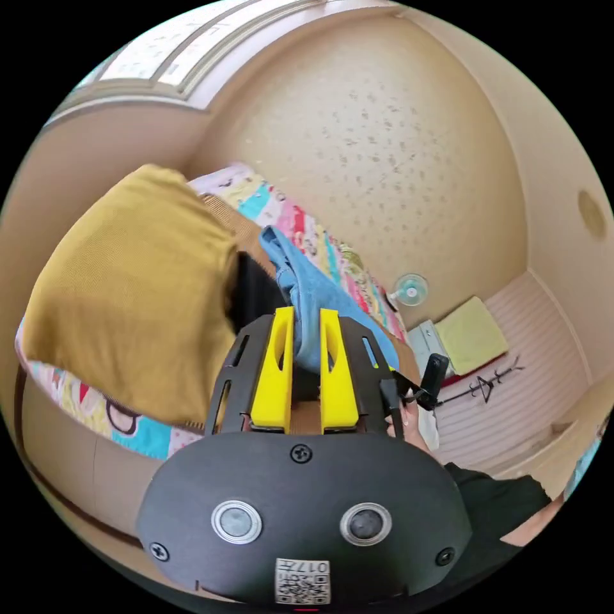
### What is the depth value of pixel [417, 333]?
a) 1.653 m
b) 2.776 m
b

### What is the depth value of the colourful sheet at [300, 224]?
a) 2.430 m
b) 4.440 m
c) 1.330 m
c

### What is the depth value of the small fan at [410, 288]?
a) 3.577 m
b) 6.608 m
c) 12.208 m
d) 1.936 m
d

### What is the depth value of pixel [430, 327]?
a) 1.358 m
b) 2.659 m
b

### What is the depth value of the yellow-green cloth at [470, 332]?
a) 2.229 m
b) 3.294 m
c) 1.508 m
a

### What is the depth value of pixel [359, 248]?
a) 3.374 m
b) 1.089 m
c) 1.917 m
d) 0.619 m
c

